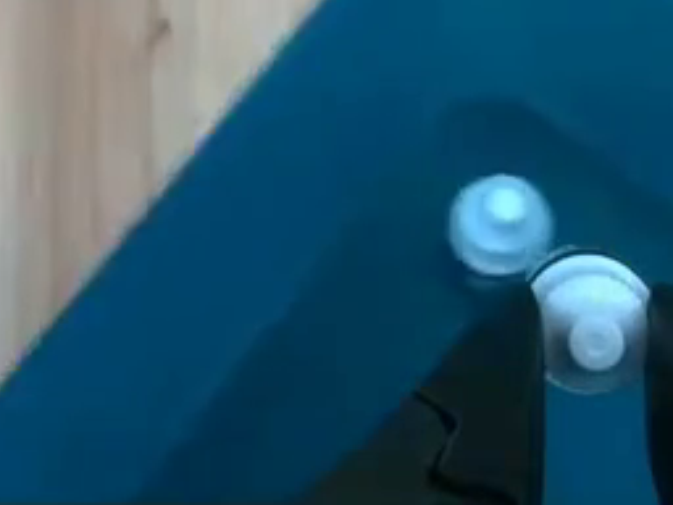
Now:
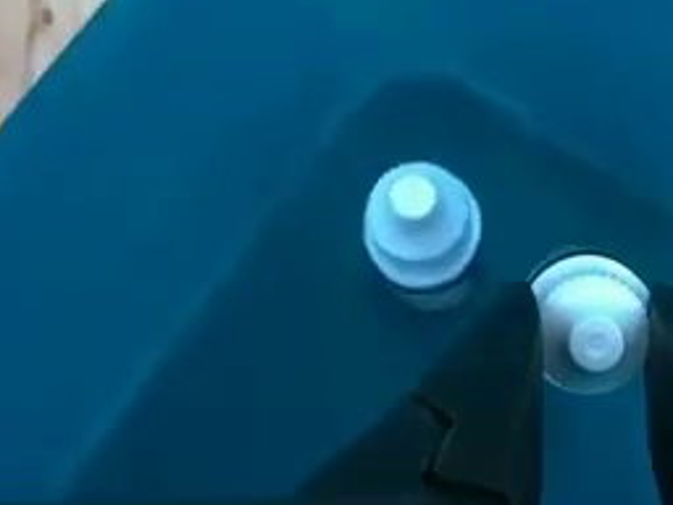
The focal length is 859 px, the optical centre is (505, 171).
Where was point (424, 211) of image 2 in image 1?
[512, 216]
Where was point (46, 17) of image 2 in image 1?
[164, 25]
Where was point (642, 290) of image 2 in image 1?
on the gripper
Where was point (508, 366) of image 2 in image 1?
on the gripper
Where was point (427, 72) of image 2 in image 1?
[491, 89]
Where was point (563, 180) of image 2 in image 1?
[604, 187]
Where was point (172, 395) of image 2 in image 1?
[270, 354]
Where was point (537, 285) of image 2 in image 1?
on the gripper
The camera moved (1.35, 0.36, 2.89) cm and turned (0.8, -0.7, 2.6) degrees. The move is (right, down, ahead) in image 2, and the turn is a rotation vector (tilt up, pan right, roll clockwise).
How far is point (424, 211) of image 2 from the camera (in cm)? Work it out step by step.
Match in image 1: (512, 216)
Lens distortion: small
Without the rotation = (512, 216) rotated by (-0.8, 0.7, -2.6) degrees = (525, 227)
Disparity in x = 525 - 424 = 101 px
Pixels from centre = 525 - 505 = 20 px
Depth = (focal length × move right - pixels from centre × move ahead) / disparity = (859 × 1.35 - 20 × 2.89) / 101 = (1159.65 - 57.8) / 101 = 1101.85 / 101 = 10.9 cm
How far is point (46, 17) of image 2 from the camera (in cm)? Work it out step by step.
Match in image 1: (164, 25)
Lens distortion: small
Without the rotation = (164, 25) rotated by (-0.8, 0.7, -2.6) degrees = (171, 53)
Disparity in x = 171 - 46 = 125 px
Pixels from centre = 171 - 505 = -334 px
Depth = (focal length × move right - pixels from centre × move ahead) / disparity = (859 × 1.35 - (-334) × 2.89) / 125 = (1159.65 - (-965.26)) / 125 = 2124.91 / 125 = 17.0 cm
